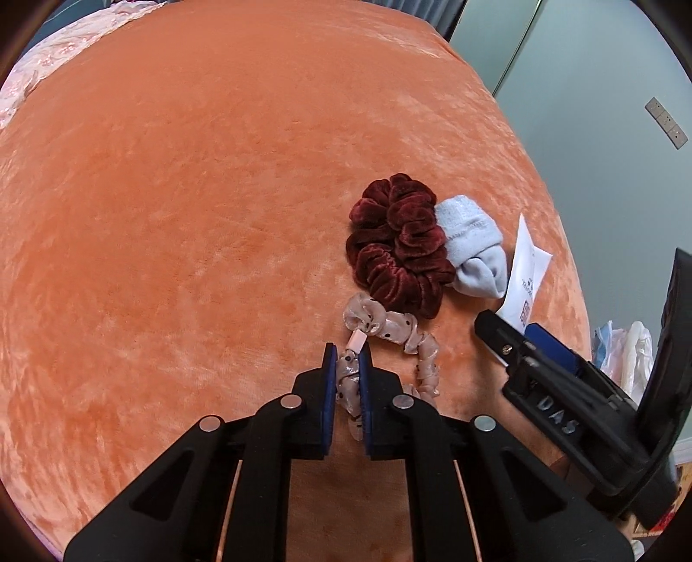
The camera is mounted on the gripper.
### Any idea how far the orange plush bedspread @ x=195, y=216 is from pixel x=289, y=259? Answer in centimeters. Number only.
7.2

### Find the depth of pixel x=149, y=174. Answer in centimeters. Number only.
15.4

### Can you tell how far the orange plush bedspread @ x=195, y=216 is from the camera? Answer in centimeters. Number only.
15.1

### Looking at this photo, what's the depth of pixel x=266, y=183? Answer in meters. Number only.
0.173

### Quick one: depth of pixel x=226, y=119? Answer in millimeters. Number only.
193

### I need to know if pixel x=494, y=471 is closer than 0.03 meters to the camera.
no

